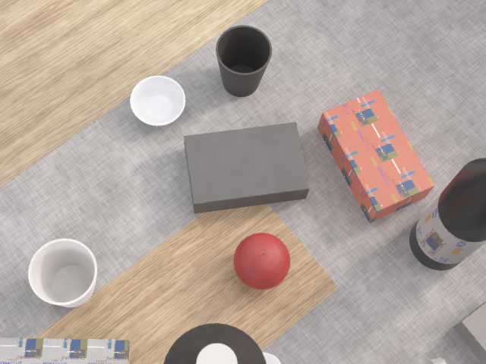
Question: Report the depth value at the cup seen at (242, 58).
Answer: about 4.2 feet

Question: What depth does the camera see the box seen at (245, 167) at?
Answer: about 3.9 feet

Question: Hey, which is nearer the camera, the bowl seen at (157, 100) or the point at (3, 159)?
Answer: the bowl seen at (157, 100)

